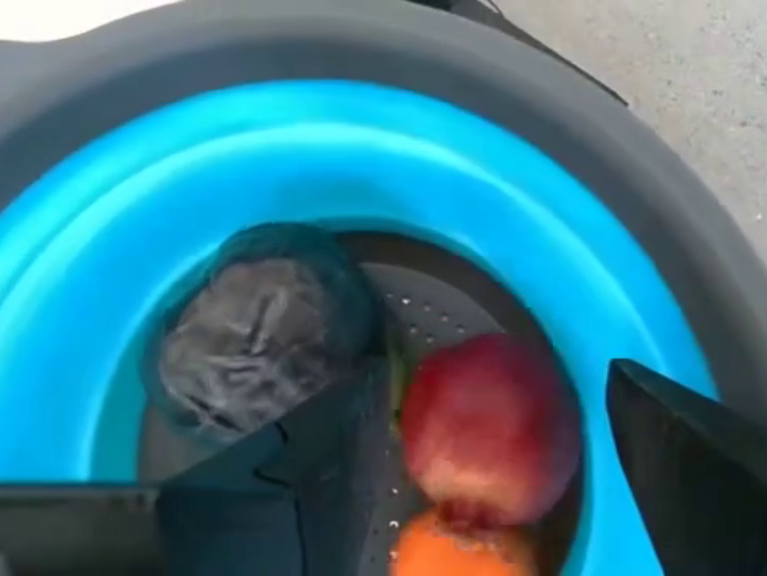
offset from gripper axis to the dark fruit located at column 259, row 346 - 0.054 meters to the left, 0.003 meters up.
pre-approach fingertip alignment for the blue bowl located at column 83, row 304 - 0.104 meters to the left, 0.006 meters up.
